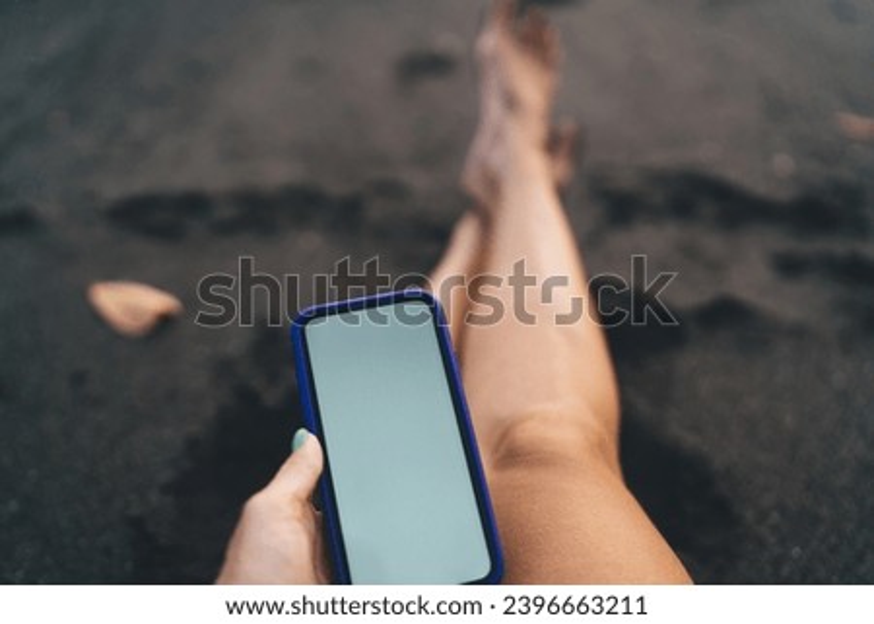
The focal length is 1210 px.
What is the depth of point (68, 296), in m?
0.861
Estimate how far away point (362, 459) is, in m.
0.603
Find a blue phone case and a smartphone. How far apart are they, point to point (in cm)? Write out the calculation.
Blue phone case: pixel (459, 411), depth ≈ 60.8 cm
Smartphone: pixel (393, 446), depth ≈ 60.6 cm
Difference across the image ≈ 3.7 cm
Depth difference = 60.8 - 60.6 = 0.2 cm
Total distance = √(difference across the image² + depth difference²) = √(3.7² + 0.2²) = 3.7 cm
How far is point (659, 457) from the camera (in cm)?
79.5
